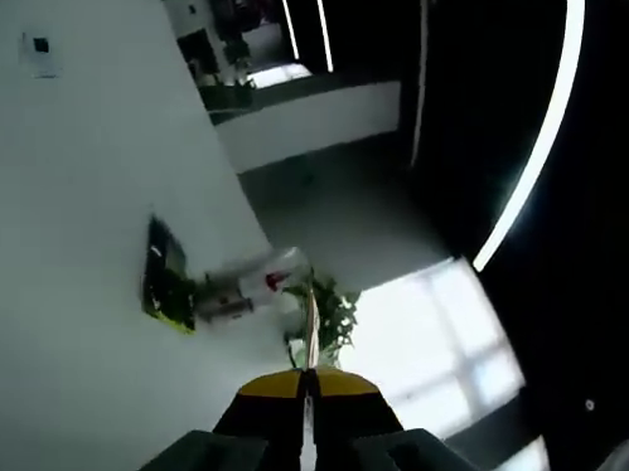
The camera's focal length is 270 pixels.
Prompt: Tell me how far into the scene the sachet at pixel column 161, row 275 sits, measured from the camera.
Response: 0.3m.

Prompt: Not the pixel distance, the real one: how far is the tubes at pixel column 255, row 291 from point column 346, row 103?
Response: 2.8m.

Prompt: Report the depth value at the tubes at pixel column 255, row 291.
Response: 0.4m.

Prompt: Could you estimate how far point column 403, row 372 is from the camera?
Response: 2.2m.

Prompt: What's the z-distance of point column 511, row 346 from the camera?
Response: 2.1m.

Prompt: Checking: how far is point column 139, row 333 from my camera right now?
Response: 0.2m.

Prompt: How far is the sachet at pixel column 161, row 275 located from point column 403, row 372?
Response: 2.5m.

